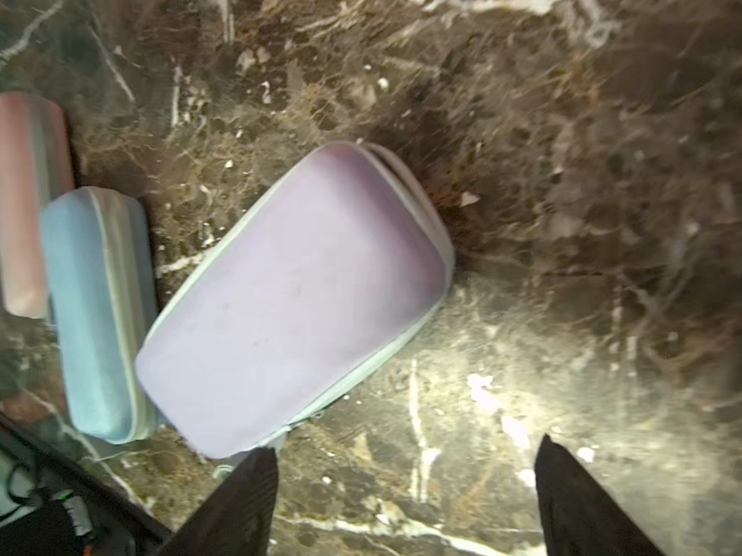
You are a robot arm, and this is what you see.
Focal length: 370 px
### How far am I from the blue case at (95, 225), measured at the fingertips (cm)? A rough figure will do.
27

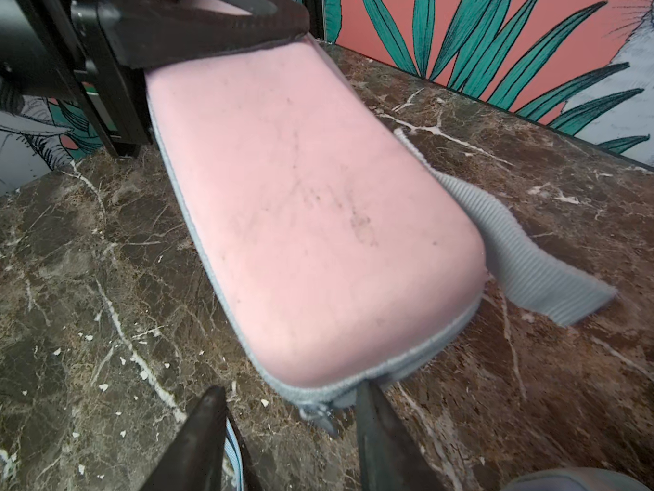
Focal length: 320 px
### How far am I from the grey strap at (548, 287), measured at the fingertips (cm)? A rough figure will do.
8

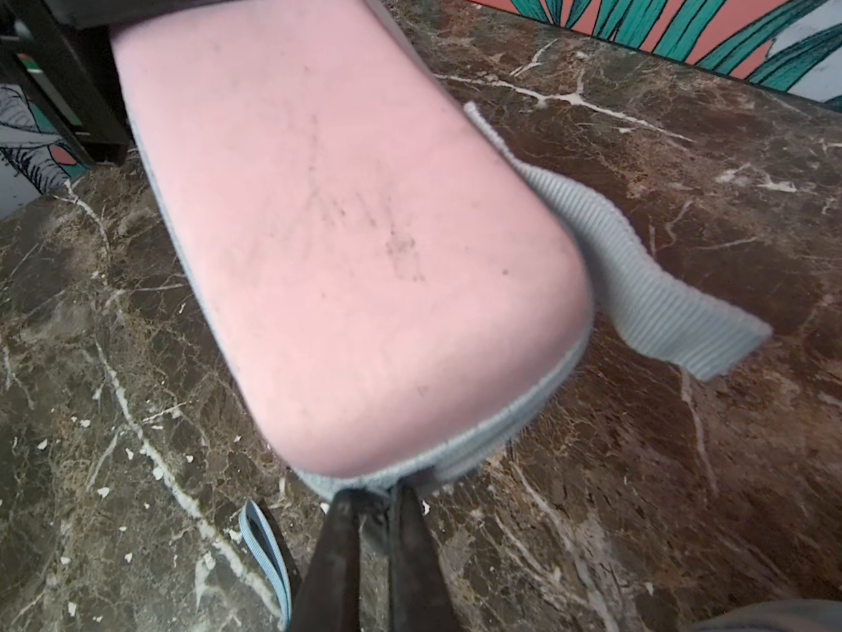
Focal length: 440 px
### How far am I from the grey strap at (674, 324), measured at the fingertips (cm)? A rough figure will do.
7

